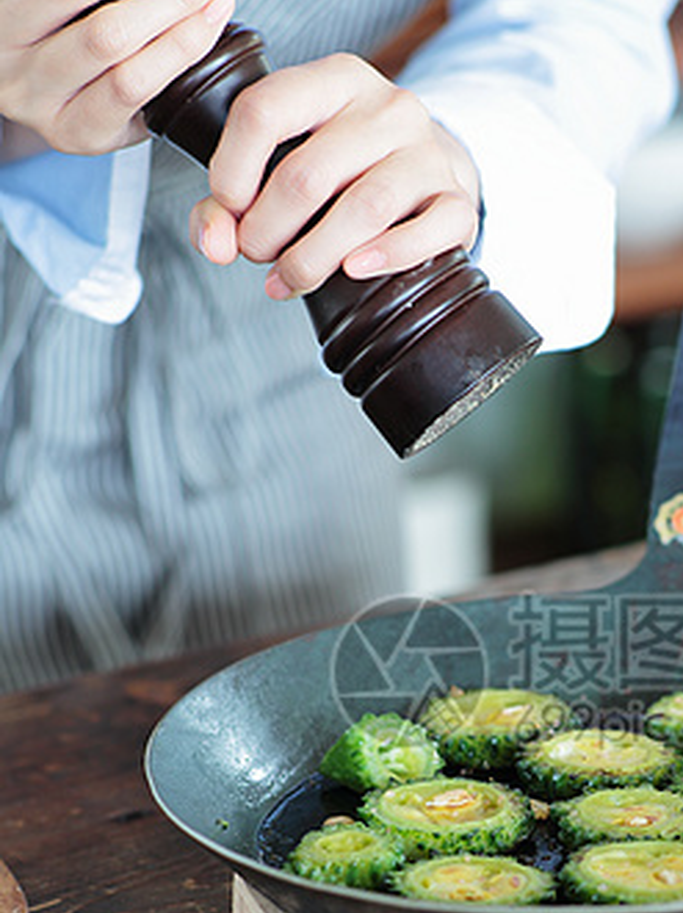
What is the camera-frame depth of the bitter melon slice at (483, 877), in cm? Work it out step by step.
Edges: (392, 877), (555, 883)
Physical span parallel to the image plane ≈ 4.6 cm
Span in pixels = √((555 − 392)² + (883 − 877)²) = 163 px
Focal length ≈ 3660 px
Distance from the camera = focal length × physical span / span in pixels = 3660 × 4.6 / 163 = 103.3 cm
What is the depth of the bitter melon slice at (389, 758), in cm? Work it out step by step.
Edges: (319, 768), (436, 745)
Physical span parallel to the image plane ≈ 3.6 cm
Span in pixels = √((436 − 319)² + (768 − 745)²) = 119 px
Distance from the camera = focal length × physical span / span in pixels = 3660 × 3.6 / 119 = 110.7 cm
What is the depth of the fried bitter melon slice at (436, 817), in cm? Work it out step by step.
Edges: (361, 817), (531, 810)
Physical span parallel to the image plane ≈ 4.9 cm
Span in pixels = √((531 − 361)² + (817 − 810)²) = 170 px
Distance from the camera = focal length × physical span / span in pixels = 3660 × 4.9 / 170 = 105.5 cm
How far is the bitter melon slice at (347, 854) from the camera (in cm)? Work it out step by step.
Edges: (296, 845), (405, 863)
Physical span parallel to the image plane ≈ 3.1 cm
Span in pixels = √((405 − 296)² + (863 − 845)²) = 110 px
Distance from the camera = focal length × physical span / span in pixels = 3660 × 3.1 / 110 = 103.1 cm
